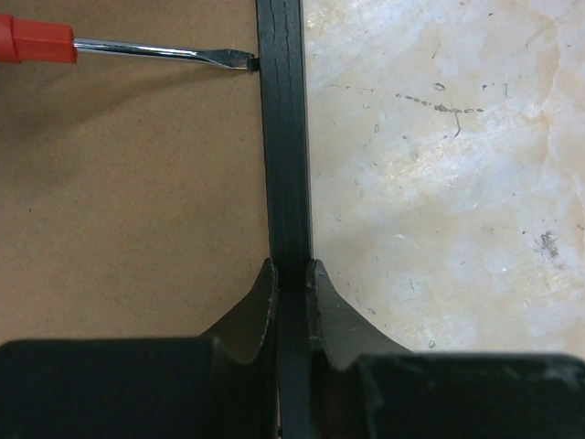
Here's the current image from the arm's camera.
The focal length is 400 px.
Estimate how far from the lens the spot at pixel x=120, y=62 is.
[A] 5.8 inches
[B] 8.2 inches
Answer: A
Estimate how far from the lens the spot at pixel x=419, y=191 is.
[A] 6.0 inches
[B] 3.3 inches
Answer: A
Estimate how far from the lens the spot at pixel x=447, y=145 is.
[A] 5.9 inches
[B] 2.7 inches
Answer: A
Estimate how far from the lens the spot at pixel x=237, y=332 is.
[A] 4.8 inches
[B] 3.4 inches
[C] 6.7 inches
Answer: B
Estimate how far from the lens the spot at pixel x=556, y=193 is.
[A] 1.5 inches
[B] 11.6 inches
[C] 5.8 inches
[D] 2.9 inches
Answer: C
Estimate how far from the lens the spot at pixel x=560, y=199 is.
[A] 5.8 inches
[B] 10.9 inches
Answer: A
